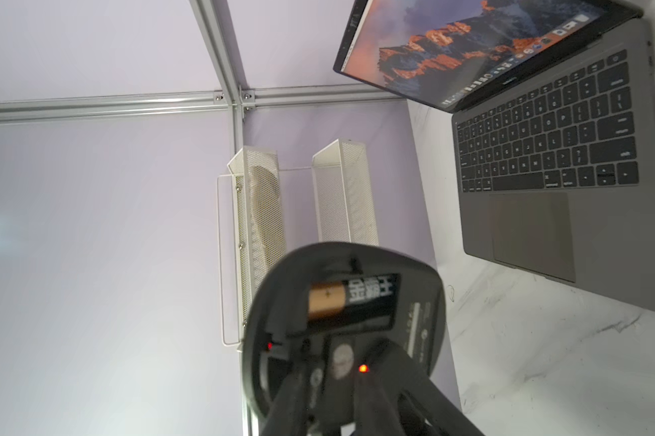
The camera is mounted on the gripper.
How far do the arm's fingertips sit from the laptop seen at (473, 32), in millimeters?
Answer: 344 millimeters.
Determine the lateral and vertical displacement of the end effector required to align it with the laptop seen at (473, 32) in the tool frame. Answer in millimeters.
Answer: Right: 140 millimeters; up: 75 millimeters.
